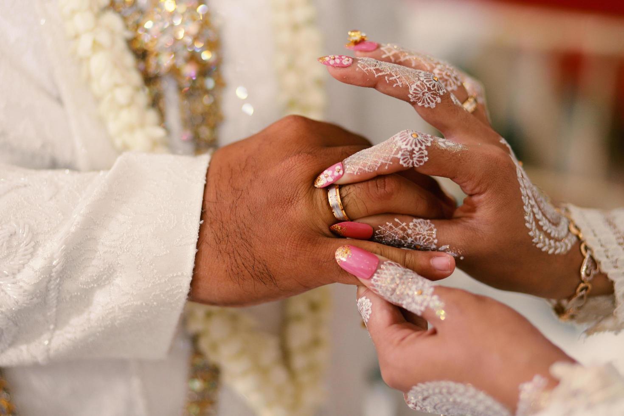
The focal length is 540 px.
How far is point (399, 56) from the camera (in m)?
0.252
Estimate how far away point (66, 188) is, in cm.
23.1
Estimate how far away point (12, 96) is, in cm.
25.2
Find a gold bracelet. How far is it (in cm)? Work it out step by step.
Location: (585, 283)
Opposite edges: (569, 319), (582, 233)
Size in the image = sqrt((582 - 569)**2 + (319 - 233)**2) = 87 px
True size ~ 4.3 cm
Depth = focal length * true size / size in the image = 540 * 4.3 / 87 = 26.7 cm
